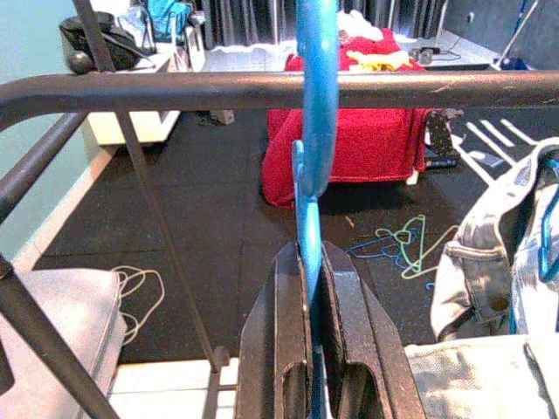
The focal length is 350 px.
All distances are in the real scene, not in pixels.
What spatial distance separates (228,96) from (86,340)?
0.71m

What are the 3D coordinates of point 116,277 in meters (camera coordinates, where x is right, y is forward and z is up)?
(-0.400, 0.875, -0.175)

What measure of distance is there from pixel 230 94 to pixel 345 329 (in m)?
0.15

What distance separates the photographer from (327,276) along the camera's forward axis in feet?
0.27

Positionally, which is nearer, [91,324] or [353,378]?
[353,378]

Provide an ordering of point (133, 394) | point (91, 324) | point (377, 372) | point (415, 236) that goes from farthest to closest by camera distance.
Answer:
1. point (415, 236)
2. point (133, 394)
3. point (91, 324)
4. point (377, 372)

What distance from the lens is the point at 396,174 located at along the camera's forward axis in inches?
53.20

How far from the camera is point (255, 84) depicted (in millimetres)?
195

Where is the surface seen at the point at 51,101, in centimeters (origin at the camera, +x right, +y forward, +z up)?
(-11.1, 17.3, 5.1)

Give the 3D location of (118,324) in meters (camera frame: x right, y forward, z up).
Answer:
(-0.405, 0.896, -0.298)

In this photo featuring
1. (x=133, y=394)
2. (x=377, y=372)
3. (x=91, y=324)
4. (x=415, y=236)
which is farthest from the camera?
(x=415, y=236)

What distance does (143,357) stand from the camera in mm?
1048

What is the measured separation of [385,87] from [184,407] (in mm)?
997

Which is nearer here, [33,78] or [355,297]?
[355,297]

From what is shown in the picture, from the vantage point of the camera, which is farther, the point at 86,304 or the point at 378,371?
the point at 86,304

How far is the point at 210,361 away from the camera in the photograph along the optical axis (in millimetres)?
840

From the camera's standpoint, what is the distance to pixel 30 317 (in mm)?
248

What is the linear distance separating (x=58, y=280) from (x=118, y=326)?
182mm

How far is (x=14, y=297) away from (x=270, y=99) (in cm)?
21.2

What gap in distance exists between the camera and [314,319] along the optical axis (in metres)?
0.08

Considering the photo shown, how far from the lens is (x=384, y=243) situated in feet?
4.47

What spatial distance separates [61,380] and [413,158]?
125.5cm

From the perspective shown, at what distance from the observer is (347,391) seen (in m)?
0.07
